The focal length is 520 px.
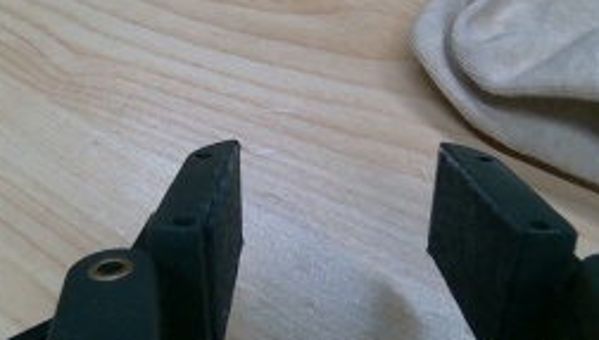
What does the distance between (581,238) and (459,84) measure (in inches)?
2.07

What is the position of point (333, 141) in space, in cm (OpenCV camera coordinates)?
(0.9, -0.8, 14.3)

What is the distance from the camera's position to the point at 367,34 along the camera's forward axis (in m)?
0.168

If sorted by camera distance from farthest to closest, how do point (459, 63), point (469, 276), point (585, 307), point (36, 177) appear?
point (459, 63)
point (36, 177)
point (469, 276)
point (585, 307)

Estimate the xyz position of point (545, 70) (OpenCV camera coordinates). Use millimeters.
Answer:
(66, -27, 139)

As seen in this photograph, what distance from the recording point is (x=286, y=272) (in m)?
0.120

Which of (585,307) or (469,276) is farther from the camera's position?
(469,276)

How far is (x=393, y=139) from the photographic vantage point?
5.69 inches

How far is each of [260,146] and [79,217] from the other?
0.049m

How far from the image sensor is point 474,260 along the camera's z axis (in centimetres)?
8.3

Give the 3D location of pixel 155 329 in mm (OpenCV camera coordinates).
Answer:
(-16, 18, 57)

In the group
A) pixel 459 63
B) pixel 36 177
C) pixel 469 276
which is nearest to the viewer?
pixel 469 276

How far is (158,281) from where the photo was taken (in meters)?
0.067

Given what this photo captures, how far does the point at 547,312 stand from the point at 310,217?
6.5 cm

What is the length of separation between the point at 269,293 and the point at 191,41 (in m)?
0.085

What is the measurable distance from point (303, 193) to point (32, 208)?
66 millimetres

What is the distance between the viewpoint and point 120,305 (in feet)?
0.198

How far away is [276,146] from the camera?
140 millimetres

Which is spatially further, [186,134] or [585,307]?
[186,134]

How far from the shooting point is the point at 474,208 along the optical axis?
8.3 cm

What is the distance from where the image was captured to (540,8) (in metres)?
0.154

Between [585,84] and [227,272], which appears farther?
[585,84]
